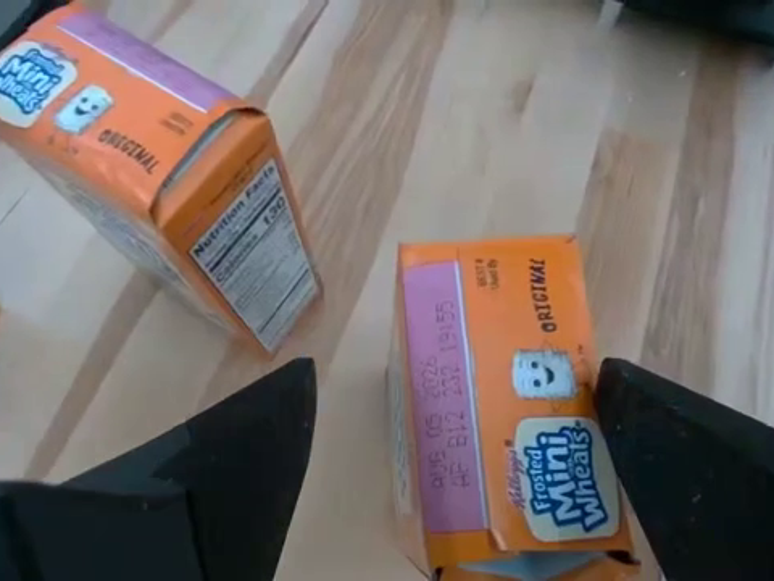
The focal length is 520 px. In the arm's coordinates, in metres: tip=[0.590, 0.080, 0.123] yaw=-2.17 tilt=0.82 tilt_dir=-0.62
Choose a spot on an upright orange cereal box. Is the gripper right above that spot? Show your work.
Upright orange cereal box: at (510, 410)
Where the gripper would land: (458, 381)
Gap right in the image ≈ 0.010 m
Gap up in the image ≈ -0.006 m
Image right, in the arm's axes = (cos(yaw), sin(yaw)) = (cos(-2.17), sin(-2.17)) = (-0.564, -0.826)
Image up, in the arm's axes = (-sin(yaw), cos(yaw)) = (0.826, -0.564)
Move = gap right · image right + gap up · image up = 0.010 · (-0.564, -0.826) + (-0.006) · (0.826, -0.564) = (-0.011, -0.005) m
Goal = tip + move = (0.590, 0.080) + (-0.011, -0.005) = (0.579, 0.075) m
Distance to move = √((-0.011)² + (-0.005)²) = 0.012 m
Lined up (within 0.02 m)? 0.012 < 0.02, so yes
